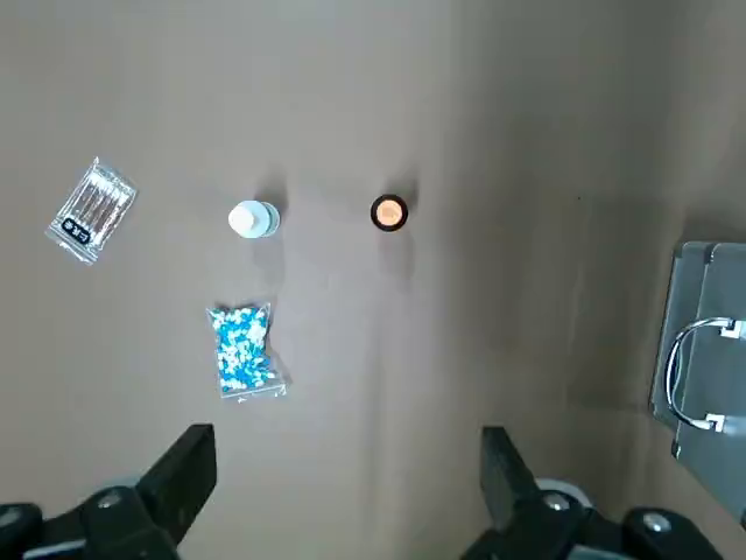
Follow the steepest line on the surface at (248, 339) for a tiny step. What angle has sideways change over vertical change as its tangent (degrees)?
80
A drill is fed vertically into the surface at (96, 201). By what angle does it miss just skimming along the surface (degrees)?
90
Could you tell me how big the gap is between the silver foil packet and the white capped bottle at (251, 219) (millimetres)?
174
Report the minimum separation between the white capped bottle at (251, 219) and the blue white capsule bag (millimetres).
97
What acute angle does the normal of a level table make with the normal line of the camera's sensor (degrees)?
8
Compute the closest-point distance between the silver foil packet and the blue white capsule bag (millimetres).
169
